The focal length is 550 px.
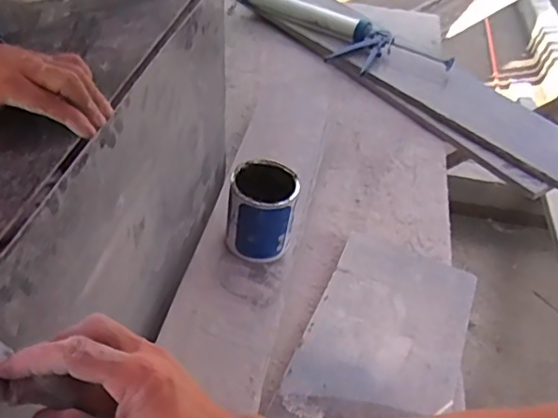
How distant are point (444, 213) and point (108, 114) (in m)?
0.75

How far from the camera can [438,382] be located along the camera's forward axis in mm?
792

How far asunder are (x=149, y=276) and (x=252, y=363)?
17.6 cm

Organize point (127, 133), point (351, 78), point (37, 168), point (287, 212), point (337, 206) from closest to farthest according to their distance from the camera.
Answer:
point (37, 168) → point (127, 133) → point (287, 212) → point (337, 206) → point (351, 78)

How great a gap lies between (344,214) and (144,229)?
0.51 metres

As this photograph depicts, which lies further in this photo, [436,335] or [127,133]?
[436,335]

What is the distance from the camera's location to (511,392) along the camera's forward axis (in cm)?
168.3

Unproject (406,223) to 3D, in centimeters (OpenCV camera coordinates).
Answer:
(24.6, 2.8, 107.0)

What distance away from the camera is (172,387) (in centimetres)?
34.7

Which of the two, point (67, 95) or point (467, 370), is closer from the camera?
point (67, 95)

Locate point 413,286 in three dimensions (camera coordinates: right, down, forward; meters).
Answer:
(0.221, 0.128, 0.916)

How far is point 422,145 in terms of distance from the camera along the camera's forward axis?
1238 mm

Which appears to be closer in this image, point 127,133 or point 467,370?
point 127,133

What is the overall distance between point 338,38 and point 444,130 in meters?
0.47

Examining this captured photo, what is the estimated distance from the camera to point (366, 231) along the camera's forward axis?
1059mm

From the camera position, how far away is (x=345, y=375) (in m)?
0.78

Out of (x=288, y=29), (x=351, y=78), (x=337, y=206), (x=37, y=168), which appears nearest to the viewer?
(x=37, y=168)

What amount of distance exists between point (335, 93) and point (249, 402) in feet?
2.83

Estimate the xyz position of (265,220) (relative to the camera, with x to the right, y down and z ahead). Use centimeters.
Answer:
(-1.9, 1.7, 77.4)

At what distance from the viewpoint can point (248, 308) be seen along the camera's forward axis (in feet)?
2.56

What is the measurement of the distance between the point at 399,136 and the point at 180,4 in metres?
0.66

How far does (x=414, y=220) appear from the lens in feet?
3.52

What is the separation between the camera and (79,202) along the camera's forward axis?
19.07 inches
